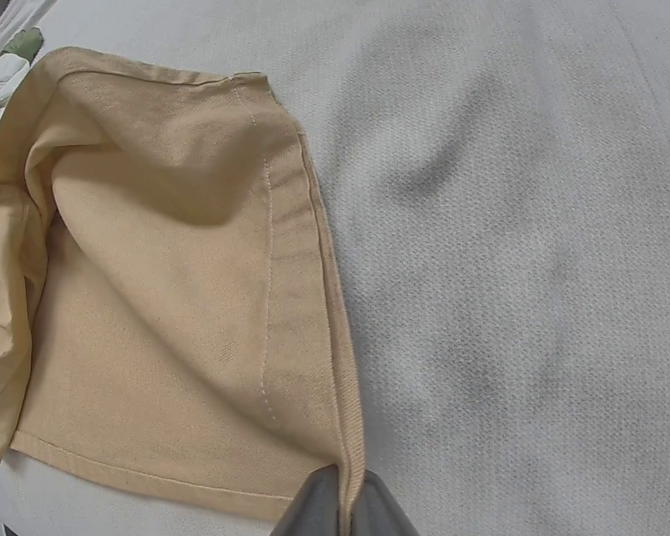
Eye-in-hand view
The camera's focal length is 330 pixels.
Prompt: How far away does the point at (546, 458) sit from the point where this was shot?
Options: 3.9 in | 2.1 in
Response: 3.9 in

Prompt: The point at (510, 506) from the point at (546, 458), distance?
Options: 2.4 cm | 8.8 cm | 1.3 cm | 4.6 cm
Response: 2.4 cm

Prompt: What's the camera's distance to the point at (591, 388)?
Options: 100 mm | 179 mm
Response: 100 mm

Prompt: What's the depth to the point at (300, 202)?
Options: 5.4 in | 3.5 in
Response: 5.4 in

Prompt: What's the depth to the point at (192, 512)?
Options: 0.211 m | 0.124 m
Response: 0.124 m

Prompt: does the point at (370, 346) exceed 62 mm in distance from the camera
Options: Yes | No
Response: Yes

